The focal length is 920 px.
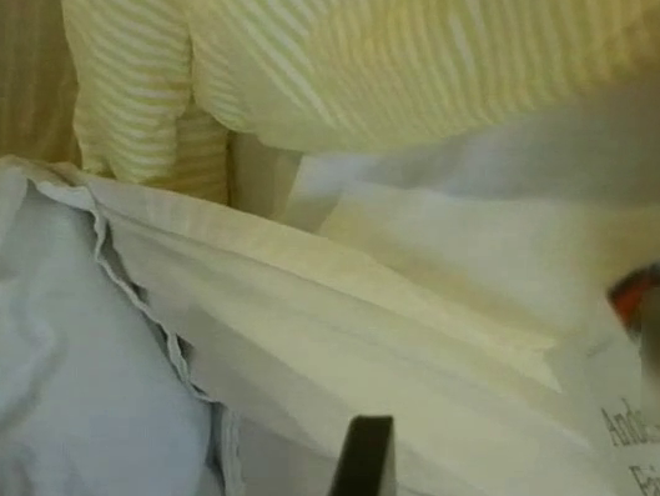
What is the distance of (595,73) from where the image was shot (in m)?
0.20

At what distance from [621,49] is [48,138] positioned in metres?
0.73

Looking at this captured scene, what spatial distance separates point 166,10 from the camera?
1.472ft

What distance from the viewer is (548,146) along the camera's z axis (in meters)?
0.28

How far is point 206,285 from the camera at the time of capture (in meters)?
0.49

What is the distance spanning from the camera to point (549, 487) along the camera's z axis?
28.8 cm

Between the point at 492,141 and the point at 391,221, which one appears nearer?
the point at 492,141

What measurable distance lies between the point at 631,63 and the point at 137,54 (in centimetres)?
32.1

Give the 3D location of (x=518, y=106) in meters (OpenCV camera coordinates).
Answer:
(0.047, -0.035, 0.229)

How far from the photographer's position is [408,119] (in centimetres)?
29.2

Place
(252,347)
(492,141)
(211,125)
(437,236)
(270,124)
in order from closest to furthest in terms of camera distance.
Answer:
(492,141), (437,236), (270,124), (252,347), (211,125)

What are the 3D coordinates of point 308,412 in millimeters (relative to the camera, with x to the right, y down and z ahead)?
(-10, 81, 452)

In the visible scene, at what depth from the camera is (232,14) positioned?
1.091ft

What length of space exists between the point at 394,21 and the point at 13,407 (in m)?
0.40

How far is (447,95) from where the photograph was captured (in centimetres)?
26.0

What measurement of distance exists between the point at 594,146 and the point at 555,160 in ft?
0.06

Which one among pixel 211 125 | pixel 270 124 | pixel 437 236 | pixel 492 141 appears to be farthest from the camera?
pixel 211 125

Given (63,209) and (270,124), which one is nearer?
(270,124)

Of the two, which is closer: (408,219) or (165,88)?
(408,219)

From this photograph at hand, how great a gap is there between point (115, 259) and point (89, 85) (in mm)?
136

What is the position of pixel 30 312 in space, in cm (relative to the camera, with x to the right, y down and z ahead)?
(-17.0, 3.9, 56.2)

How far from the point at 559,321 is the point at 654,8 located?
0.12 metres

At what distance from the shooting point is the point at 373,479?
0.426 ft
